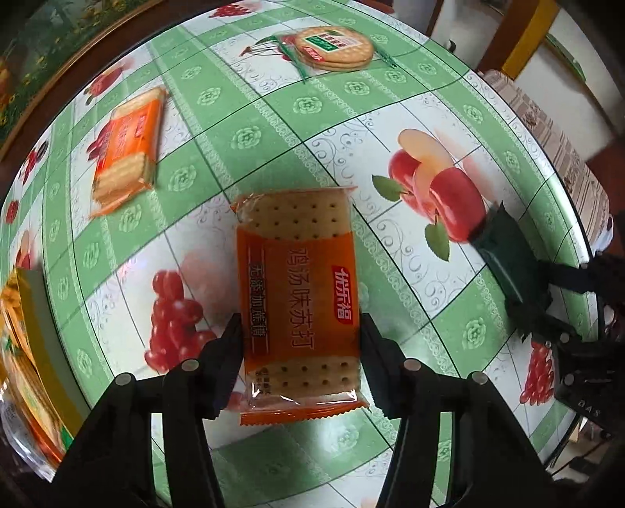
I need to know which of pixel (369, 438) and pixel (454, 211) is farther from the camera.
pixel (454, 211)
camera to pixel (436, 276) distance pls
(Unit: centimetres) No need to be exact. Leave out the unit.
12
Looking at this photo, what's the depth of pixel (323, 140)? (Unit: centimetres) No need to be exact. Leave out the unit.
14
